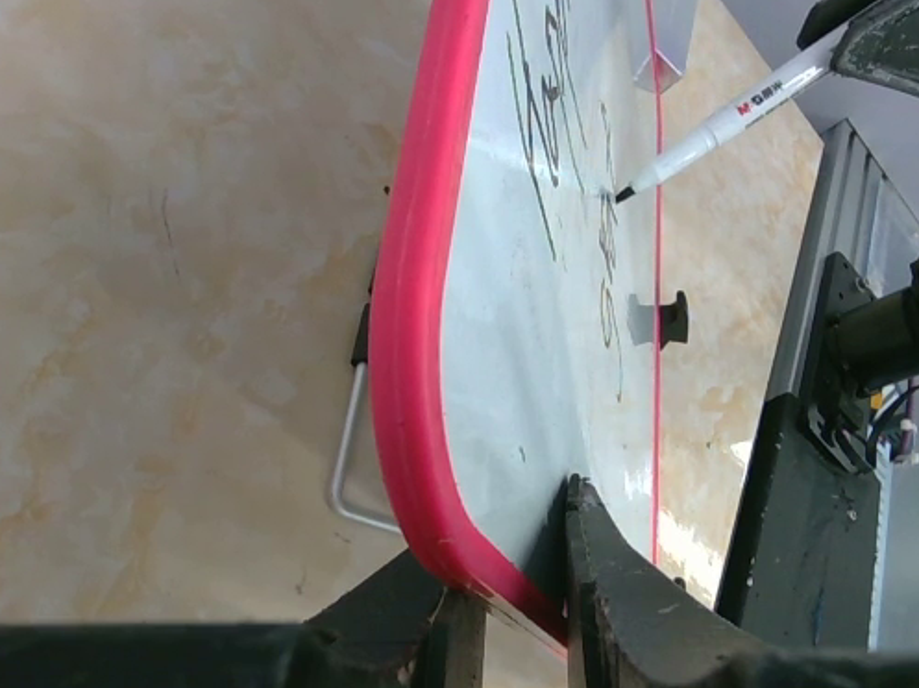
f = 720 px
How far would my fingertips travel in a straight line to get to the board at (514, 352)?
2.1 inches.
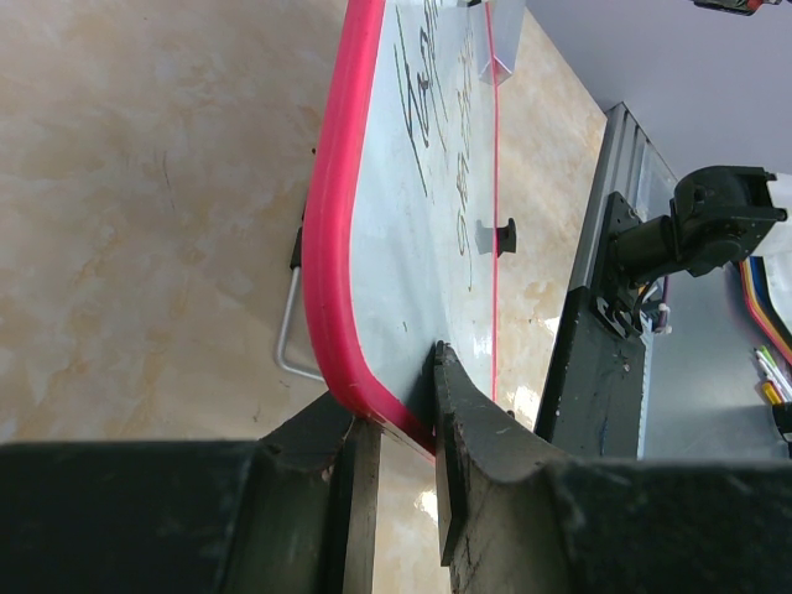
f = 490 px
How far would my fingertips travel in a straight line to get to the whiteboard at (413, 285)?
1.5 inches.
